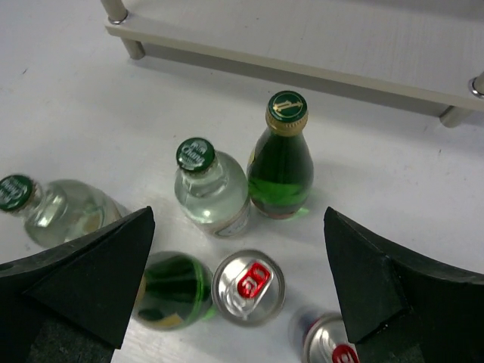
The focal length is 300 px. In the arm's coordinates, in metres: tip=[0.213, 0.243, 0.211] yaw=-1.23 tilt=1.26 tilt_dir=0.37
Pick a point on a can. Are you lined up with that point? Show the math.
Can: pixel (247, 283)
Spot straight below the gripper: (258, 263)
Offset right in the image ≈ -0.001 m
Offset up in the image ≈ -0.028 m
Image right, in the arm's axes = (cos(yaw), sin(yaw)) = (cos(-1.23), sin(-1.23)) = (0.334, -0.942)
Image up, in the arm's axes = (-sin(yaw), cos(yaw)) = (0.942, 0.334)
Move = offset right × image right + offset up × image up = -0.001 × (0.334, -0.942) + (-0.028) × (0.942, 0.334) = (-0.027, -0.008) m
Target = tip + move = (0.213, 0.243) + (-0.027, -0.008) = (0.186, 0.235) m
Length of the move = √((-0.027)² + (-0.008)²) = 0.028 m
Lined up (within 0.02 m)? 0.028 ≥ 0.02, so no
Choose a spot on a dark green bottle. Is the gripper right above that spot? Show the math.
Dark green bottle: pixel (280, 169)
Spot straight below the gripper: (258, 263)
Offset right in the image ≈ 0.025 m
Offset up in the image ≈ 0.060 m
Image right, in the arm's axes = (cos(yaw), sin(yaw)) = (cos(-1.23), sin(-1.23)) = (0.334, -0.942)
Image up, in the arm's axes = (-sin(yaw), cos(yaw)) = (0.942, 0.334)
Move = offset right × image right + offset up × image up = 0.025 × (0.334, -0.942) + 0.060 × (0.942, 0.334) = (0.065, -0.004) m
Target = tip + move = (0.213, 0.243) + (0.065, -0.004) = (0.278, 0.239) m
Length of the move = √(0.065² + (-0.004)²) = 0.065 m
Lined up (within 0.02 m)? 0.065 ≥ 0.02, so no
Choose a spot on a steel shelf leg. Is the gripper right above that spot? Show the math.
Steel shelf leg: pixel (113, 11)
Spot straight below the gripper: (258, 263)
Offset right in the image ≈ -0.183 m
Offset up in the image ≈ 0.307 m
Image right, in the arm's axes = (cos(yaw), sin(yaw)) = (cos(-1.23), sin(-1.23)) = (0.334, -0.942)
Image up, in the arm's axes = (-sin(yaw), cos(yaw)) = (0.942, 0.334)
Move = offset right × image right + offset up × image up = -0.183 × (0.334, -0.942) + 0.307 × (0.942, 0.334) = (0.228, 0.275) m
Target = tip + move = (0.213, 0.243) + (0.228, 0.275) = (0.441, 0.518) m
Length of the move = √(0.228² + 0.275²) = 0.357 m
Lined up (within 0.02 m)? 0.357 ≥ 0.02, so no
